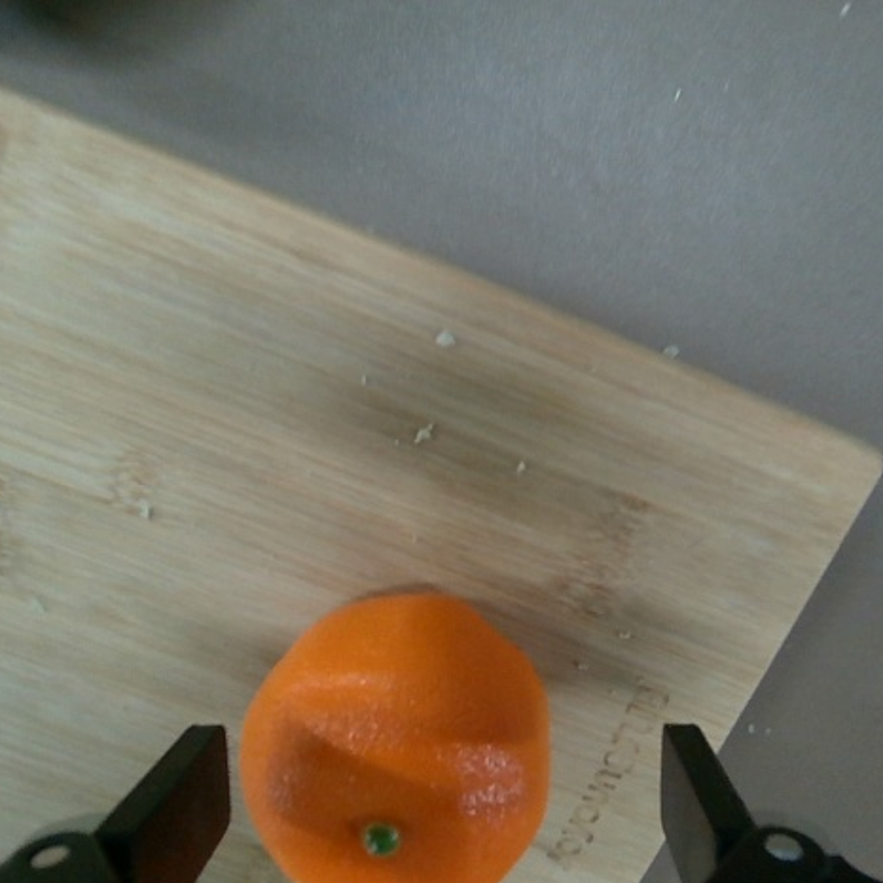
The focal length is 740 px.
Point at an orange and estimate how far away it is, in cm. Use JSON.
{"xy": [396, 756], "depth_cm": 15.1}
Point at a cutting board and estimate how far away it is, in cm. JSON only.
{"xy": [228, 415], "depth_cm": 18.7}
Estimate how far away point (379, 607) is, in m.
0.183
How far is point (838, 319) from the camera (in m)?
0.189
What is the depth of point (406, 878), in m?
0.155
